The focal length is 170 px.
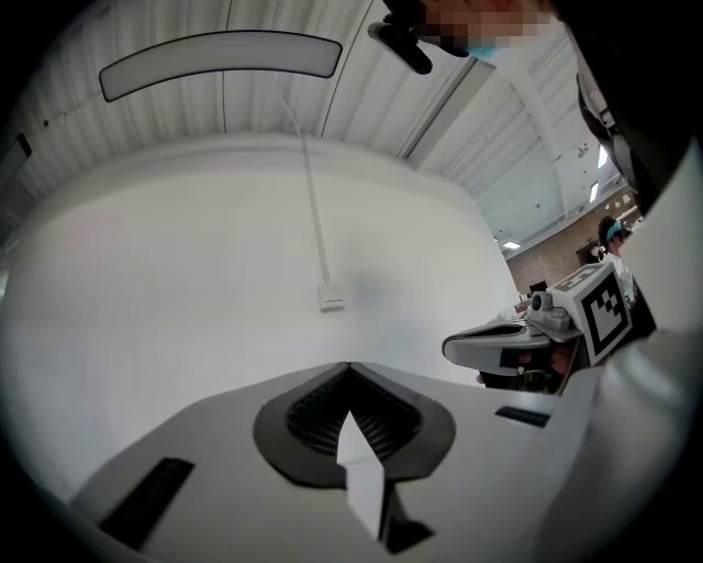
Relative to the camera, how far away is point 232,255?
0.51 m

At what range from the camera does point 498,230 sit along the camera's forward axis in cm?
318.0

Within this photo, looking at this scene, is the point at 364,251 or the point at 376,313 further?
the point at 364,251

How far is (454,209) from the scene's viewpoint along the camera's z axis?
1295mm

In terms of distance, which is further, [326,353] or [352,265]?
[352,265]

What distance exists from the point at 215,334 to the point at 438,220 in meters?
1.38

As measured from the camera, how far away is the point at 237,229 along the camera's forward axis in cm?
54.6

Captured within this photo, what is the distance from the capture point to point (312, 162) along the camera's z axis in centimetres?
83.8

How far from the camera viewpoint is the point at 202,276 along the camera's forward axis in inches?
17.52

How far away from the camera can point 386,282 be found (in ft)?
2.26

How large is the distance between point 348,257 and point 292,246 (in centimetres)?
22.4

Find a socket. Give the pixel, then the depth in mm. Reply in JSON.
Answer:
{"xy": [331, 295], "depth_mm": 538}

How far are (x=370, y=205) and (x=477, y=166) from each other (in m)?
1.81

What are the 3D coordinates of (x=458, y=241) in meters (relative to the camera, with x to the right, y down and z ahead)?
(0.803, -0.303, 1.081)

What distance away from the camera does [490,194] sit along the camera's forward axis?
1934mm

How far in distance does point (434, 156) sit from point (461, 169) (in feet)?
2.37

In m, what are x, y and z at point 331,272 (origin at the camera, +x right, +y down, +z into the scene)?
(-0.070, -0.038, 0.616)
